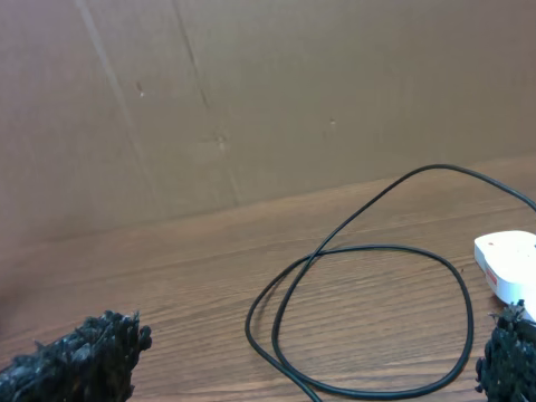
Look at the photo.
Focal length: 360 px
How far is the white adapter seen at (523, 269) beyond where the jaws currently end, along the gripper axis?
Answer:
16.9 cm.
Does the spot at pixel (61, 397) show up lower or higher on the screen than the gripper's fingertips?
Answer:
Lower.
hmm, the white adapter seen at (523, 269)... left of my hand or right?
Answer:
Right.
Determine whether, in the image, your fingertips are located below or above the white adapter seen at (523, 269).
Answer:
Below.
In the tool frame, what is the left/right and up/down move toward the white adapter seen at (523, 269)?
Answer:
16.4 cm right and 10.0 cm down.
